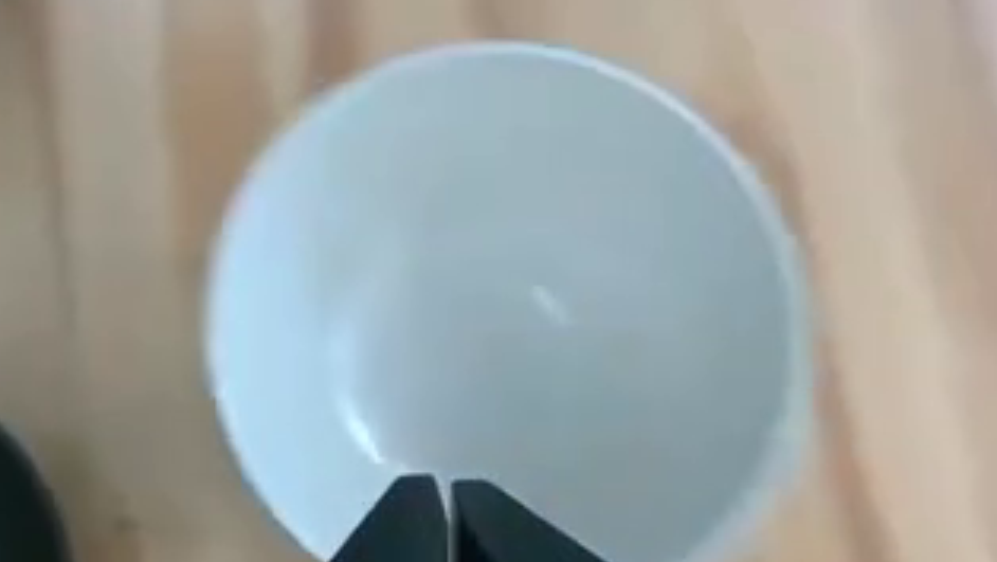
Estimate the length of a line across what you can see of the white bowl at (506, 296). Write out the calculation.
True span ≈ 16.5 cm
Edges: (212, 281), (806, 336)
Apparent span = sqrt((806 - 212)^2 + (336 - 281)^2) = 597 px
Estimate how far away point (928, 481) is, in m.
0.415
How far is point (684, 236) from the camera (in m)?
0.312
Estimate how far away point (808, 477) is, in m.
0.414
